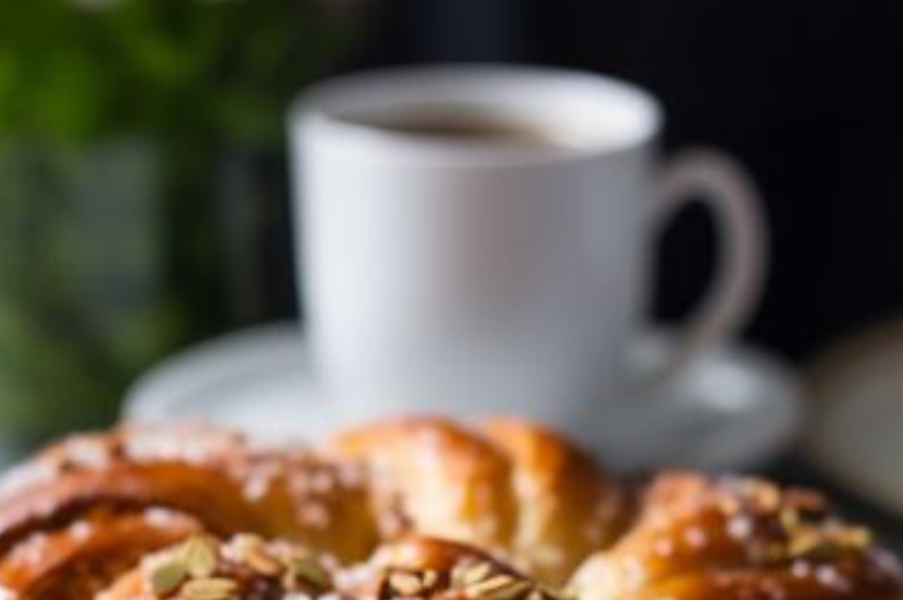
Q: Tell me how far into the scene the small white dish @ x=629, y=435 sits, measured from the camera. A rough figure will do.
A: 858 mm
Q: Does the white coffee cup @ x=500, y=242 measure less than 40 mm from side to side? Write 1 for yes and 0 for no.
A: 0
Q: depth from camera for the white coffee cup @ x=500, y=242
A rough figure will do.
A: 813 mm
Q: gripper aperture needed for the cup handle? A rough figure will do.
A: 27 mm
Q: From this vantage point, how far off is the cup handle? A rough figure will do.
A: 874 mm
